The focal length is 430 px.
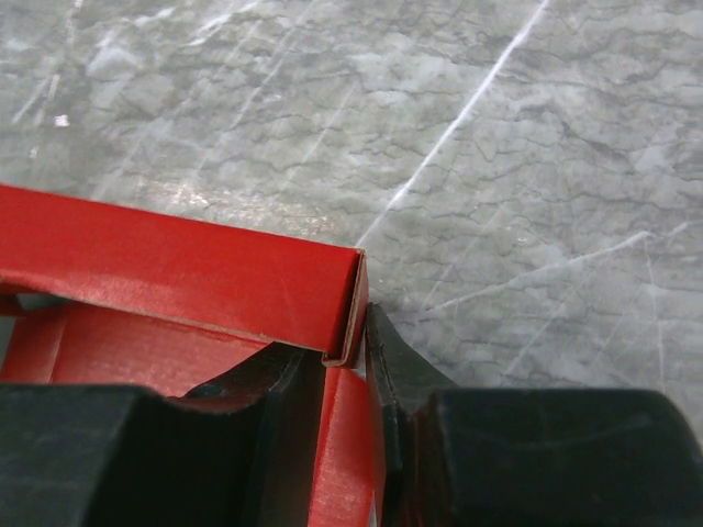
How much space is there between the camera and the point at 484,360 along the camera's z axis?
164 mm

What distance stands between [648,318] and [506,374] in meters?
0.057

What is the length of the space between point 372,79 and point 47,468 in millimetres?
174

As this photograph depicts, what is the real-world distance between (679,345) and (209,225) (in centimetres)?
16.9

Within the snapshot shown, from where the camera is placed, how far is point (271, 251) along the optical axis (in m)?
0.094

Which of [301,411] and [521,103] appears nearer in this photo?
[301,411]

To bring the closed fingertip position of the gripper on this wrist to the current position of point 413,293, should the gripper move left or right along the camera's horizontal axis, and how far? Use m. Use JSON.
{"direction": "right", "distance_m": 0.026}

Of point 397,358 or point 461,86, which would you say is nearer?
point 397,358

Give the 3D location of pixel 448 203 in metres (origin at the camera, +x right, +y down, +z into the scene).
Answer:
(0.035, -0.023, 0.170)

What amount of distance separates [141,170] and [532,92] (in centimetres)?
16.4

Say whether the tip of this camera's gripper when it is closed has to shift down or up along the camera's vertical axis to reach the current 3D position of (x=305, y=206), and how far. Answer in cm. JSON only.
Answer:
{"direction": "up", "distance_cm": 4.0}

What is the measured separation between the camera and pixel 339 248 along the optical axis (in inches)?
3.73

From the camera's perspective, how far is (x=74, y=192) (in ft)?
0.605

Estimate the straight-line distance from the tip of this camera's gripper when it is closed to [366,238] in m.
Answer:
0.036

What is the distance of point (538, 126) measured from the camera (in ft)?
0.555

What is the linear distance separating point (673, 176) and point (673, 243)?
2.6 cm

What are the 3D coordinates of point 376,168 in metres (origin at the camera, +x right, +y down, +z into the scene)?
(0.007, -0.037, 0.174)

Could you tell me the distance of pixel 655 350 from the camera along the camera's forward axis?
0.159m

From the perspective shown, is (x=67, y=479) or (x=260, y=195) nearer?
(x=67, y=479)

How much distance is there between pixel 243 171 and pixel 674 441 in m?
0.171

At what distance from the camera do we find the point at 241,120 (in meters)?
0.180

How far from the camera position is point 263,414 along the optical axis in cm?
6.0

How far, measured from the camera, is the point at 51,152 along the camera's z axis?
0.187m

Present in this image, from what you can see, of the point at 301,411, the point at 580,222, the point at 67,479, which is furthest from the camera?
the point at 580,222

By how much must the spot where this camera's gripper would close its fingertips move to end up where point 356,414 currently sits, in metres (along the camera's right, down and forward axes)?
(0.004, 0.039, 0.013)

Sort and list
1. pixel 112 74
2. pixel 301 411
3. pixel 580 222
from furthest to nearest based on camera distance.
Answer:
pixel 112 74 → pixel 580 222 → pixel 301 411

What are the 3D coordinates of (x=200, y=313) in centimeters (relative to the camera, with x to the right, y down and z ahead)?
(-3.3, 1.1, 9.0)
